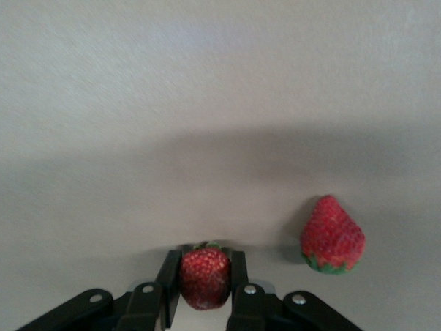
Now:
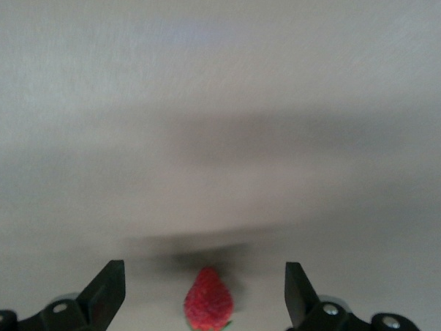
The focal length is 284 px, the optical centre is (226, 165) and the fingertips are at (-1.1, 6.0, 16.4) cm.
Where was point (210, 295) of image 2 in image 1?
[342, 222]
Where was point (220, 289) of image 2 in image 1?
[349, 219]
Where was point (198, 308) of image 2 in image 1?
[328, 237]
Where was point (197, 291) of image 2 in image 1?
[322, 219]
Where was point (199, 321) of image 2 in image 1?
[330, 253]
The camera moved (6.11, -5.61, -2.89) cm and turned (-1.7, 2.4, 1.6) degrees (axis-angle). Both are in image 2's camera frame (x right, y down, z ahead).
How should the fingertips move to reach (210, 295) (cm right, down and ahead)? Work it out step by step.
Same point in image 1: (342, 222)
Lens distortion: small
Corrected for the turn = (342, 222) rotated by (1.7, -2.4, -1.6) degrees = (329, 209)
Parallax in x = 329 - 210 = 119 px
Pixels from centre = 329 - 226 = 103 px
Depth = (focal length * move right - pixels from centre * move ahead) / parallax = (284 * 6.11 - 103 * (-2.89)) / 119 = (1735.24 - (-297.67)) / 119 = 2032.91 / 119 = 17.1 cm
Right of the camera = (x - centre x) * depth / focal length = (210 - 226) * 17.1 / 284 = -1.0 cm
Down from the camera = (y - centre y) * depth / focal length = (295 - 165) * 17.1 / 284 = 7.8 cm
From the fingertips = (right, down, depth) - fingertips = (-1.0, 7.8, 17.1) - (-1.1, 6.0, 16.4) = (0.1, 1.8, 0.7) cm
Between the fingers? no
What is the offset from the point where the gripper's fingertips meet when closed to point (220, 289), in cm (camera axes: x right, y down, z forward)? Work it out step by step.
Same point in image 1: (349, 219)
Lens distortion: small
Corrected for the turn = (349, 219) rotated by (1.7, -2.4, -1.6) degrees = (336, 206)
Parallax in x = 336 - 220 = 116 px
Pixels from centre = 336 - 226 = 110 px
Depth = (focal length * move right - pixels from centre * move ahead) / parallax = (284 * 6.11 - 110 * (-2.89)) / 116 = (1735.24 - (-317.9)) / 116 = 2053.14 / 116 = 17.7 cm
Right of the camera = (x - centre x) * depth / focal length = (220 - 226) * 17.7 / 284 = -0.4 cm
Down from the camera = (y - centre y) * depth / focal length = (289 - 165) * 17.7 / 284 = 7.7 cm
From the fingertips = (right, down, depth) - fingertips = (-0.4, 7.7, 17.7) - (-1.1, 6.0, 16.4) = (0.7, 1.7, 1.3) cm
Between the fingers? no
